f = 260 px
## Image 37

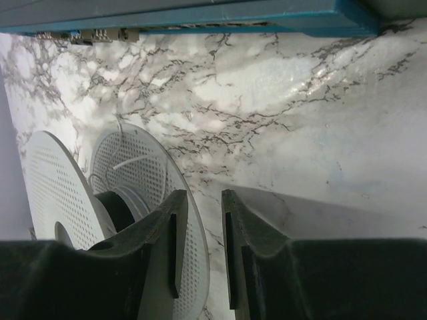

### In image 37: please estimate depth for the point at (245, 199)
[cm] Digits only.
15.4

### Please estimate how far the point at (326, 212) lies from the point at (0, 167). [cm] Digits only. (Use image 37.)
75.0

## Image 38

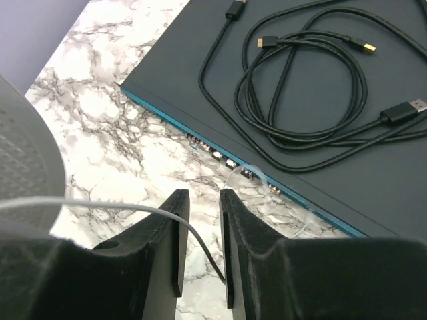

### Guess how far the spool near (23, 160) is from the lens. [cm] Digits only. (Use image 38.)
10.3

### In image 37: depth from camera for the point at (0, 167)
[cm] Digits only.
61.7

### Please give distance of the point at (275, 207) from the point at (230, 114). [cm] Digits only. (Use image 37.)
5.6

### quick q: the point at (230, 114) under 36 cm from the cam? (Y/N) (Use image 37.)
Y.

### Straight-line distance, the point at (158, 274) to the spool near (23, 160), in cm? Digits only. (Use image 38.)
7.5

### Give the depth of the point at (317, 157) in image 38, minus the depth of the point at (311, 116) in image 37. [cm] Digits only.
17.1

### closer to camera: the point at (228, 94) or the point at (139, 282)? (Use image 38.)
point at (139, 282)

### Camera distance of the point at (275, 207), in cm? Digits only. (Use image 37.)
14.0

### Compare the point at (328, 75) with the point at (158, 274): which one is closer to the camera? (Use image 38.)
point at (158, 274)

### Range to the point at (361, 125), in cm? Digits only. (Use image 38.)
28.4

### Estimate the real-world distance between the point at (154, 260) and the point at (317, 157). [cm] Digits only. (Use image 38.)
25.6

